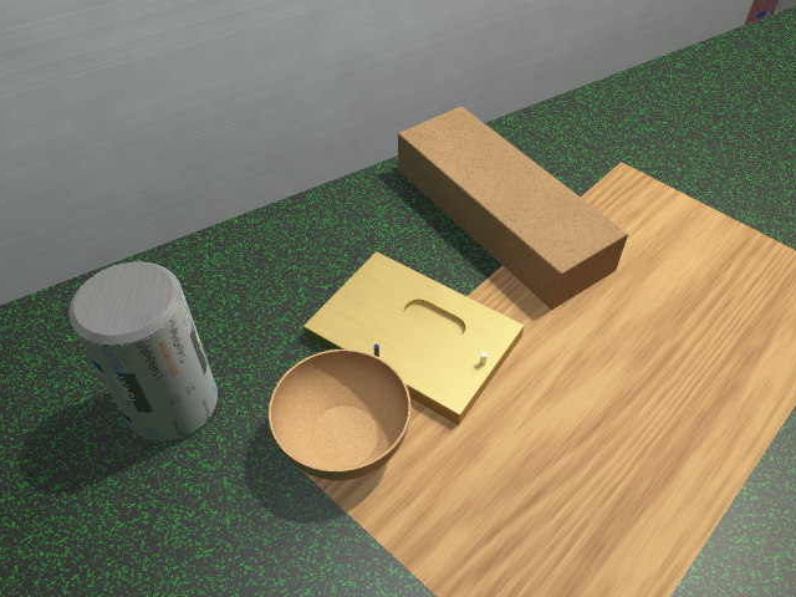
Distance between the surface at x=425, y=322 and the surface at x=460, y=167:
6.1 inches
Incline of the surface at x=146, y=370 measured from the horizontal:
90°
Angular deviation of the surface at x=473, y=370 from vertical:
89°
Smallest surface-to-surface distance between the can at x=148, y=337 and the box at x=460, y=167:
10.1 inches
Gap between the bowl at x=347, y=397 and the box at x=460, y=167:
6.1 inches
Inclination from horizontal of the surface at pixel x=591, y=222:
0°
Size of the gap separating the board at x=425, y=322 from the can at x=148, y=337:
3.0 inches
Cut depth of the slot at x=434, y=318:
0.2 inches
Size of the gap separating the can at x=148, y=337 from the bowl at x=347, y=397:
2.0 inches
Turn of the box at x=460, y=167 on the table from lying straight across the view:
54°
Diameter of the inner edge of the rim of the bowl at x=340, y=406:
3.6 inches
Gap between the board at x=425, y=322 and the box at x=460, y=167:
1.5 inches
